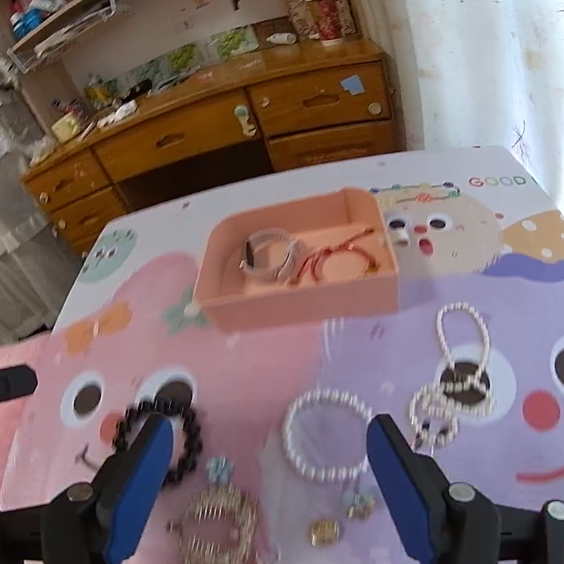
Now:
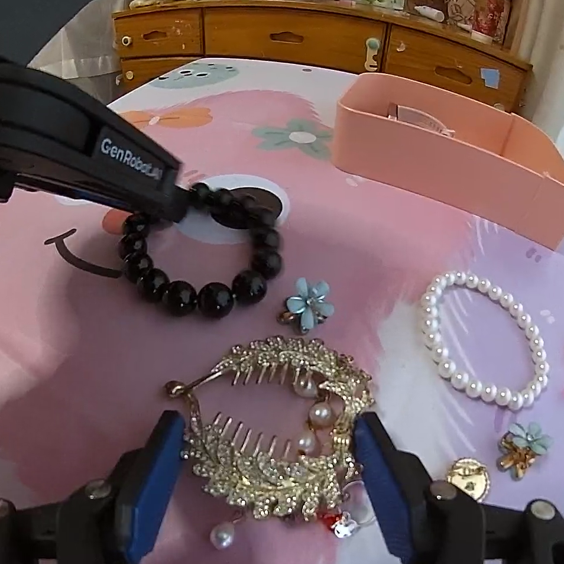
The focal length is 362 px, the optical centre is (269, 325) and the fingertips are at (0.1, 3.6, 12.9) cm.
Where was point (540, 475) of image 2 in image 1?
[382, 514]
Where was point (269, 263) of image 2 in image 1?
[191, 445]
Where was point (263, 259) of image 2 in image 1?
[190, 443]
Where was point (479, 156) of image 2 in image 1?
[305, 294]
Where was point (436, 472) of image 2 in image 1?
[306, 531]
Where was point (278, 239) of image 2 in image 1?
[192, 424]
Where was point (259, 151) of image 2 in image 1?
[169, 338]
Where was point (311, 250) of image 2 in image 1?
[215, 418]
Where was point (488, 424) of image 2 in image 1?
[338, 492]
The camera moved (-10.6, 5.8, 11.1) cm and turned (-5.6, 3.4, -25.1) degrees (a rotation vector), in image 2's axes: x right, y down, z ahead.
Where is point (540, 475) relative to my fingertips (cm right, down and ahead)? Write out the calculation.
Same point in image 1: (382, 514)
Lens distortion: too large to triangulate
Estimated depth ~ 11.1 cm
Right of the camera ~ 11.4 cm
Down from the camera ~ 6.3 cm
From the fingertips = (right, down, depth) - fingertips = (11.4, 6.3, 11.1) - (0.1, 3.6, 12.9) = (11.3, 2.7, -1.8) cm
Would closing now pinch that exact spot? no
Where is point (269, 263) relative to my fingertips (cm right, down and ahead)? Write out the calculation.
Same point in image 1: (191, 445)
Lens distortion: too large to triangulate
Estimated depth ~ 15.9 cm
Right of the camera = (x - centre x) * depth / focal length = (269 - 269) * 15.9 / 362 = 0.0 cm
Down from the camera = (y - centre y) * depth / focal length = (263 - 325) * 15.9 / 362 = -2.7 cm
From the fingertips = (right, down, depth) - fingertips = (0.0, -2.7, 15.9) - (0.1, 3.6, 12.9) = (-0.1, -6.3, 3.0) cm
Would closing now pinch that exact spot? no
